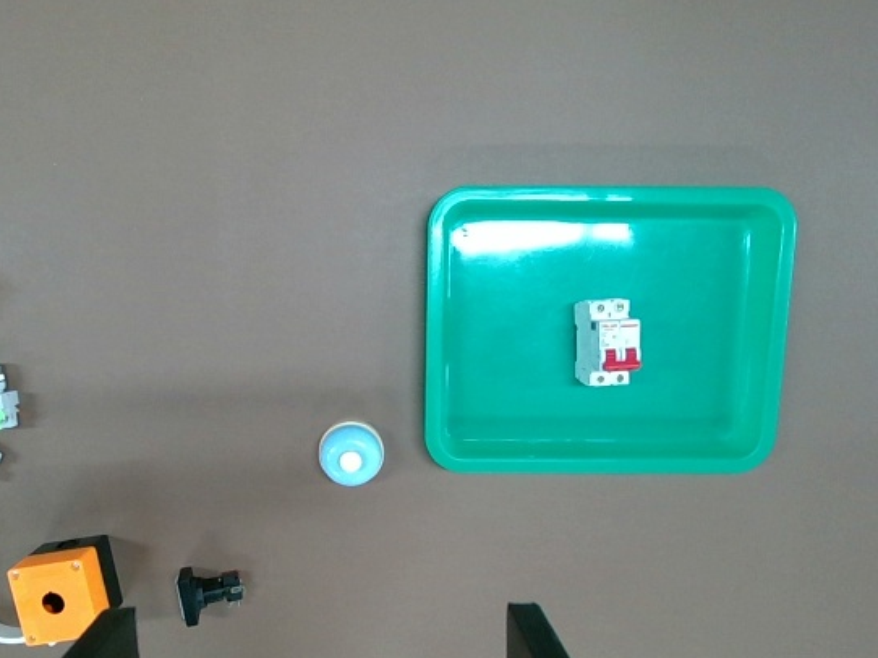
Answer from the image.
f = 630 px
What offset, measured in the gripper's frame, separates the fingertips from the breaker at <606, 329>, in centimeters?
right: 22.4; up: 6.6; forward: 38.2
